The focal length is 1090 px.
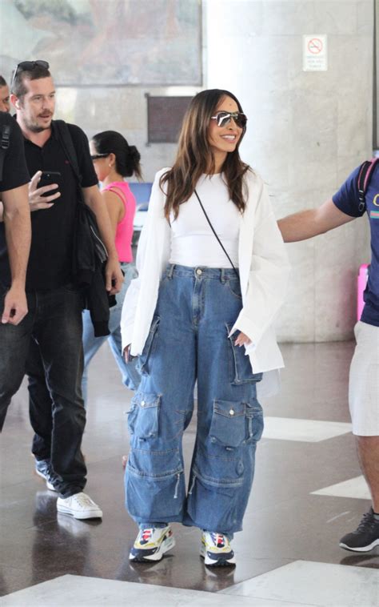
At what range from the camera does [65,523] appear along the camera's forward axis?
5.07 meters

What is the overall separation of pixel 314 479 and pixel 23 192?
2331 mm

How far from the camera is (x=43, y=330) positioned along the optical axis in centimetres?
506

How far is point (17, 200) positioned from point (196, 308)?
0.88 m

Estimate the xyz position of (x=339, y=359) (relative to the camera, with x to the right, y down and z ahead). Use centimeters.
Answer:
(142, 53, 1030)

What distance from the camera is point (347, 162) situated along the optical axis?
1141 cm

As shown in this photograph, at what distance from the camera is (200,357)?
4.43m

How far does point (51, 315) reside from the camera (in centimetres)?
503

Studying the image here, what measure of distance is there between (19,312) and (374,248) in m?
1.52

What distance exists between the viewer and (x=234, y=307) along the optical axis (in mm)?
4410

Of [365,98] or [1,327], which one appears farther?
[365,98]

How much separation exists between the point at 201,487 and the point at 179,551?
0.34 metres

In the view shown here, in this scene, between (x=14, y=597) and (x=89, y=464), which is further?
(x=89, y=464)

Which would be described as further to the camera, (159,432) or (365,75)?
(365,75)

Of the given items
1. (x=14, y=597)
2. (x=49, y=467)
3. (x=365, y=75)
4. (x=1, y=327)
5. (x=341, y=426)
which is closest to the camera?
(x=14, y=597)

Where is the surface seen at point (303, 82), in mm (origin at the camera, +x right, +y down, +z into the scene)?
(1168, -2266, 11125)

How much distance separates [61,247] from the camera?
5.04m

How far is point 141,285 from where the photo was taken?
444 centimetres

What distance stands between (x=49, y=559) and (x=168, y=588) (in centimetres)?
63

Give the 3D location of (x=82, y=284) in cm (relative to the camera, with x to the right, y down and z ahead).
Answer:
(-50, -9, 512)

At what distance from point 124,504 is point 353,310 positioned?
6.69m

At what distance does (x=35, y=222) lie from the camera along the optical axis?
16.4 feet

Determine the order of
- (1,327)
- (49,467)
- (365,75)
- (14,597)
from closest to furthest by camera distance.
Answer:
(14,597), (1,327), (49,467), (365,75)
